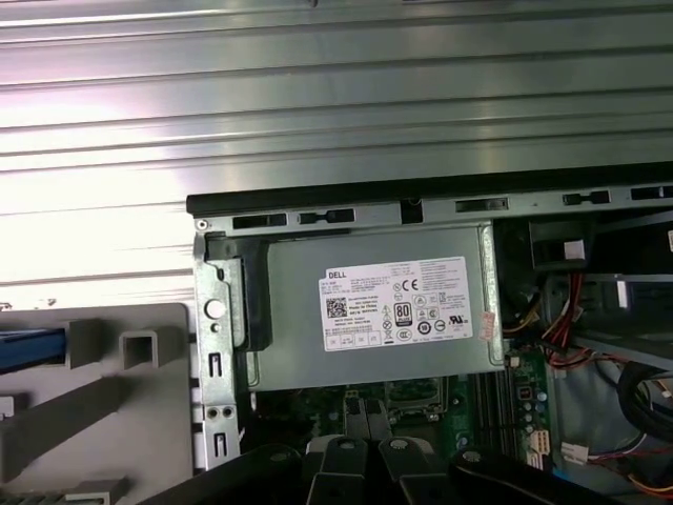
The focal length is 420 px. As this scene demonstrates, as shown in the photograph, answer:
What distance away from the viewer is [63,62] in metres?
0.381

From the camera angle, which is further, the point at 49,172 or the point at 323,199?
the point at 49,172

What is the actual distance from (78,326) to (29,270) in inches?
3.52

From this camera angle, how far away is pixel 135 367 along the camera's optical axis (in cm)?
36.3

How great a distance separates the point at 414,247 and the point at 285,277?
69 millimetres

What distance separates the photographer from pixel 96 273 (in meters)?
0.373

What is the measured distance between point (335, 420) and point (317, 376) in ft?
0.494

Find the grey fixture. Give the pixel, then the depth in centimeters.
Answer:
(96, 400), 32.9 centimeters

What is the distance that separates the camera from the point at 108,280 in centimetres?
37.3

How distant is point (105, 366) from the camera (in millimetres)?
363

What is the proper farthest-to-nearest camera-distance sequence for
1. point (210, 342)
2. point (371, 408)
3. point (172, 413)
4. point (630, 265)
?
point (172, 413) → point (630, 265) → point (210, 342) → point (371, 408)

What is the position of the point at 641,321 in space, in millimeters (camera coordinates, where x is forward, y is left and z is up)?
(358, -267, -53)

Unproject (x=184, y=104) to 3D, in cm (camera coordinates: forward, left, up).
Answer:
(37.9, 13.7, 14.2)

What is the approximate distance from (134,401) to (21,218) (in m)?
0.195

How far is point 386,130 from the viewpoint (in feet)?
1.241

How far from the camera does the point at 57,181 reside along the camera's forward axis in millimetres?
376

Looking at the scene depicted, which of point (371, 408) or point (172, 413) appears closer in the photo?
point (371, 408)

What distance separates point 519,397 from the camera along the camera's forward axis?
0.347 metres
